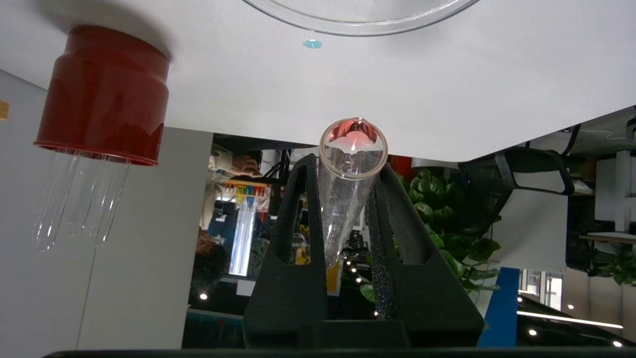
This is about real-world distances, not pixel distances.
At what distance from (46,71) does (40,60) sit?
3.4 centimetres

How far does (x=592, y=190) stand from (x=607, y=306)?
1375 millimetres

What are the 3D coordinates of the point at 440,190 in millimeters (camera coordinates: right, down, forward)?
(876, 94, 2223)

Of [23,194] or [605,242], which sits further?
[605,242]

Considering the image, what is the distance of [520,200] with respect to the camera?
2.392 metres

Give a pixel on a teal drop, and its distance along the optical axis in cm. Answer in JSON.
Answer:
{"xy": [312, 43], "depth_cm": 21.7}

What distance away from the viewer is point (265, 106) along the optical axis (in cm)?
37.4

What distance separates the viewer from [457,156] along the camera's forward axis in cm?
49.0

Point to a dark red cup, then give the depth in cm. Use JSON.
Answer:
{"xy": [102, 95], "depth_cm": 22.1}

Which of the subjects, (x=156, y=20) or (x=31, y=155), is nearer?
(x=156, y=20)

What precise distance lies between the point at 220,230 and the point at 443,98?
3665 millimetres

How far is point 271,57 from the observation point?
0.811ft

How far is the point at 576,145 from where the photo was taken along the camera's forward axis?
110.34 inches

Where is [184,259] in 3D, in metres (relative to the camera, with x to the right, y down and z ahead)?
(-0.351, 0.222, 0.860)

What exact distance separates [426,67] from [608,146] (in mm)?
3436

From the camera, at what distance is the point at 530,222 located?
239.5 cm

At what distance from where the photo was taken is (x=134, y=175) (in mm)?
633

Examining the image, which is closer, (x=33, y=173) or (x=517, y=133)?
(x=517, y=133)

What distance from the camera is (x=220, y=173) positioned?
1637 mm
